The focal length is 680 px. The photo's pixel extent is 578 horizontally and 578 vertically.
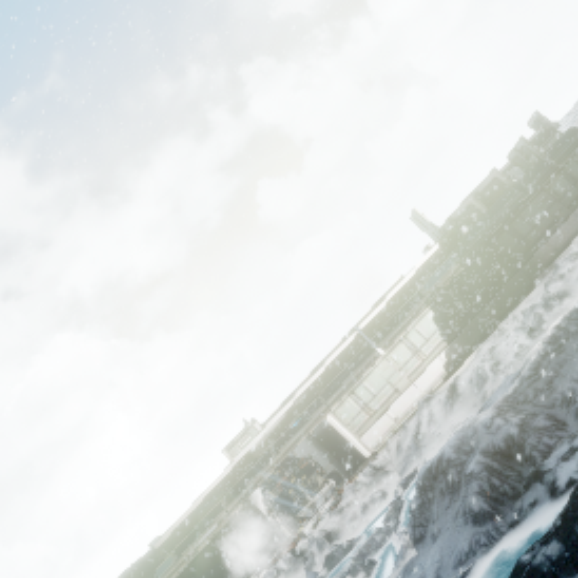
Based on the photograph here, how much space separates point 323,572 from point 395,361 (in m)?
10.5

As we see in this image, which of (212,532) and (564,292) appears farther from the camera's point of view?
(212,532)

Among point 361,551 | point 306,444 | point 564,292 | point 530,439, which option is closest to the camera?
point 530,439

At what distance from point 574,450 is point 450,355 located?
18.4 metres

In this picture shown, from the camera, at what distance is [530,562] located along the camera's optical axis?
424 inches

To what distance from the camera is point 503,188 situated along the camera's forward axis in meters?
34.5

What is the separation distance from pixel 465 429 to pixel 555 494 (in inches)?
161

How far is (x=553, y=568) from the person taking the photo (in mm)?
10085

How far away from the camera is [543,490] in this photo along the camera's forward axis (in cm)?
1410

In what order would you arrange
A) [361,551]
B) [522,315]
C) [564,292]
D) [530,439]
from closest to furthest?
[530,439] → [361,551] → [564,292] → [522,315]

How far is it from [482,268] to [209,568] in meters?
19.3

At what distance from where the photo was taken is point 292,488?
4117 cm

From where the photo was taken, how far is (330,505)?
30.8 metres

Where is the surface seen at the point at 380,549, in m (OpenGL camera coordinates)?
(2.81, -8.16, -22.06)

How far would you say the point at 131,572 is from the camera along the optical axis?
36.6 metres

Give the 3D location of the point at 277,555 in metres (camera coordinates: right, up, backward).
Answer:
(-0.65, -12.29, -32.04)

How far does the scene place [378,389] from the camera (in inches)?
1284

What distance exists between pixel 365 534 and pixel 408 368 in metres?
8.94

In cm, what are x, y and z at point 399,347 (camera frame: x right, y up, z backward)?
(513, -266, -3262)

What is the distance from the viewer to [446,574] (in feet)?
49.8

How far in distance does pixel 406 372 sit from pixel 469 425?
14.9 m

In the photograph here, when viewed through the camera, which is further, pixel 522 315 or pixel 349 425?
pixel 349 425

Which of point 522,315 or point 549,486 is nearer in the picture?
point 549,486
